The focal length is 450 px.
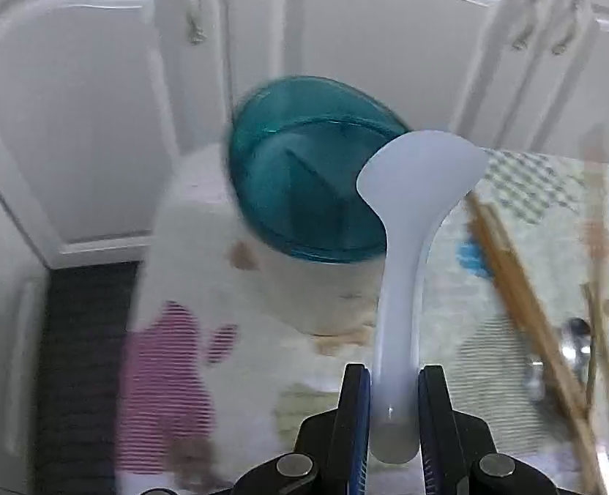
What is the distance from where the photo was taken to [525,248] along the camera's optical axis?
0.370m

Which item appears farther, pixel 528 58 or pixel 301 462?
pixel 528 58

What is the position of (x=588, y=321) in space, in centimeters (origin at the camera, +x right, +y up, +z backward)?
(23.9, -6.2, -32.5)

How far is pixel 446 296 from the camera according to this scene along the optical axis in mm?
341

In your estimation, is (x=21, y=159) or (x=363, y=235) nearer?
(x=363, y=235)

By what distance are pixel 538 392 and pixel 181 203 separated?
1.104ft

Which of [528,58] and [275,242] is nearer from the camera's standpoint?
[275,242]

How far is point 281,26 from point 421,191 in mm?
455

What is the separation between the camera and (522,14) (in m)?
0.510

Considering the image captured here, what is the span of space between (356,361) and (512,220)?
0.676 feet

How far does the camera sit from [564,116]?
67.2 centimetres

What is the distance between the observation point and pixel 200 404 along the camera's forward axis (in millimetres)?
291

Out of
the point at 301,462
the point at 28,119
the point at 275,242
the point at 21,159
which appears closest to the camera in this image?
the point at 301,462

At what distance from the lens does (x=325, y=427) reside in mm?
94

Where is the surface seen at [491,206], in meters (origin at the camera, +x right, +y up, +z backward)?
(0.173, 0.040, -0.396)

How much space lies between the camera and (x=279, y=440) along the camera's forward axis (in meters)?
0.276

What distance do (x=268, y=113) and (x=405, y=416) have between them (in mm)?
209

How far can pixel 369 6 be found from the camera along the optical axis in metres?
0.506

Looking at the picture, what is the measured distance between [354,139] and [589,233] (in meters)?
0.269

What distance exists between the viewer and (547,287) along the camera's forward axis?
0.346 meters

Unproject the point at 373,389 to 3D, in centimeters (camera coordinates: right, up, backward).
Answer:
(1.8, -3.9, -11.9)

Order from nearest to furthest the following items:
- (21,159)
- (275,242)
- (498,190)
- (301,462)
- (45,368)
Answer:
(301,462), (275,242), (498,190), (21,159), (45,368)

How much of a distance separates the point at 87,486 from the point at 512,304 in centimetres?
74.9
